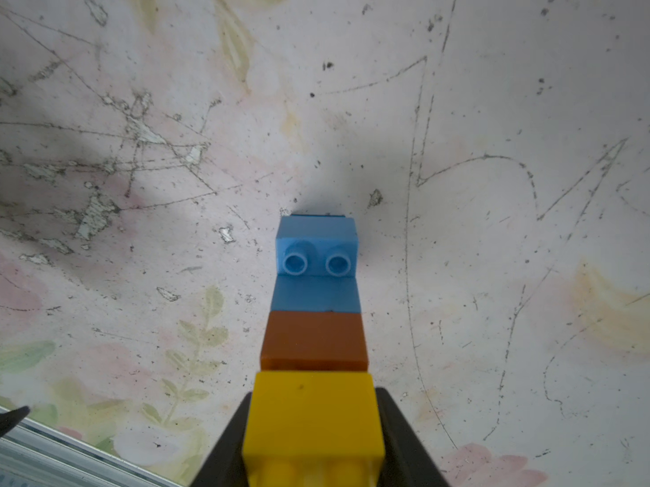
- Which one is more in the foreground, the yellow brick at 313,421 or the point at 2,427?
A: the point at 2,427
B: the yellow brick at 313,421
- B: the yellow brick at 313,421
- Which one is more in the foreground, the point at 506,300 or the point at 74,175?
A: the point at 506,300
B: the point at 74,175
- B: the point at 74,175
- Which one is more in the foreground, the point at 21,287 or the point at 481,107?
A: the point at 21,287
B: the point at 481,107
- B: the point at 481,107
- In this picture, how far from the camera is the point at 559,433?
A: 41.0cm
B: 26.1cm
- B: 26.1cm
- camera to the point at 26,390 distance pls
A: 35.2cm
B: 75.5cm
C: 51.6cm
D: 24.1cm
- D: 24.1cm
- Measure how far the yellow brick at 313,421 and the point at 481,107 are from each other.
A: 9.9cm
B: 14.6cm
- B: 14.6cm
